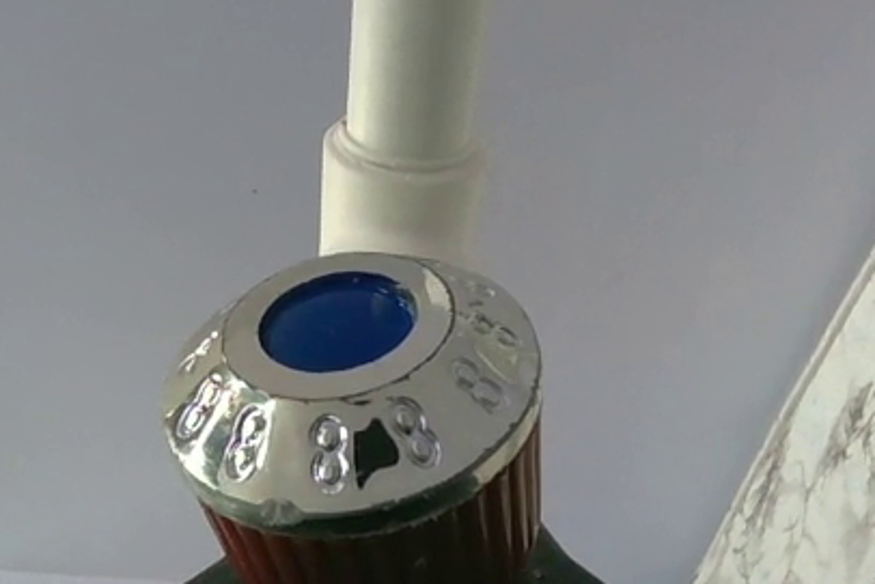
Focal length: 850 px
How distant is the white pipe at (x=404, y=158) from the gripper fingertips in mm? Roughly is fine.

Approx. 69 millimeters

